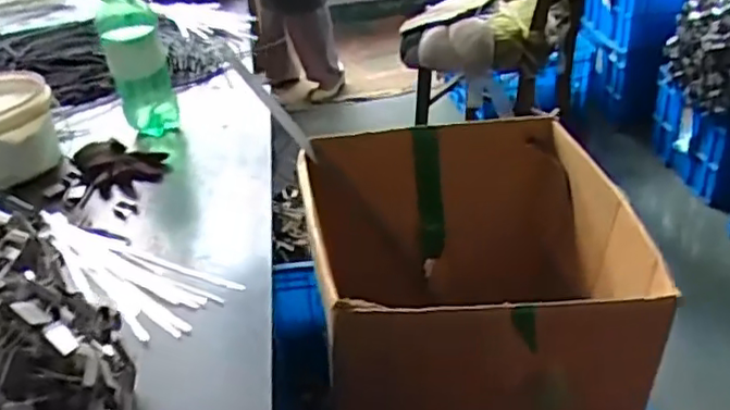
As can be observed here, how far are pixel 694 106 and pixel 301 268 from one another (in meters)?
1.594

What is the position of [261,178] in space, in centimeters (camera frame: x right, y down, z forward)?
(-18.7, -4.8, 126.0)

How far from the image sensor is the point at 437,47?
2.250 m

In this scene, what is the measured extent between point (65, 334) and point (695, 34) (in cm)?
219.9

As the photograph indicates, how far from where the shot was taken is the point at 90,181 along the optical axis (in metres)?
1.277

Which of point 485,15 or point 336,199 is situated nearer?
point 336,199

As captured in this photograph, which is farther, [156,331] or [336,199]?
[336,199]

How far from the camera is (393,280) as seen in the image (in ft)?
4.705

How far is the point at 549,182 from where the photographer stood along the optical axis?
126.6cm

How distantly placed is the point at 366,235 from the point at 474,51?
1168 millimetres

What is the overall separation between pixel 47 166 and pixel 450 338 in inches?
33.50

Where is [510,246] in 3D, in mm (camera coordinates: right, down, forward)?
(273, 77, 1311)

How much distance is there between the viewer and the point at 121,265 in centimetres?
105.4

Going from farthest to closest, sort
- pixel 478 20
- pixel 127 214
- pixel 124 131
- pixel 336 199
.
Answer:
pixel 478 20 → pixel 124 131 → pixel 336 199 → pixel 127 214

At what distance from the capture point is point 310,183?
4.031ft

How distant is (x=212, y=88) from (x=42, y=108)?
1.357 ft

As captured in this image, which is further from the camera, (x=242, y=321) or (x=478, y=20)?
(x=478, y=20)

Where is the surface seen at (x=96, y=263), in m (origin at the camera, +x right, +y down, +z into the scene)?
(-0.409, 0.089, 1.058)

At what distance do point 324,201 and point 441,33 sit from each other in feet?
3.717

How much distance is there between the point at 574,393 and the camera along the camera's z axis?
1.028 meters

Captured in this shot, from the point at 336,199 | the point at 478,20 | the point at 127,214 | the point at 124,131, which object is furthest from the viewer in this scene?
the point at 478,20

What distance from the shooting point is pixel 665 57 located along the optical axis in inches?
94.72

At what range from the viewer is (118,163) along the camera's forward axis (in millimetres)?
1285
